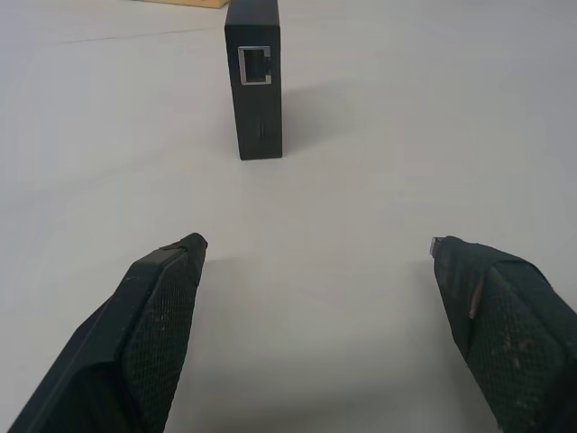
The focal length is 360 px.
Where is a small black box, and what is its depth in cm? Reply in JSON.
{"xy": [253, 23], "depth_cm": 12.1}
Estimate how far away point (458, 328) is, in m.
0.08
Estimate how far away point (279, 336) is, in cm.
9.7
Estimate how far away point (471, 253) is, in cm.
7.9
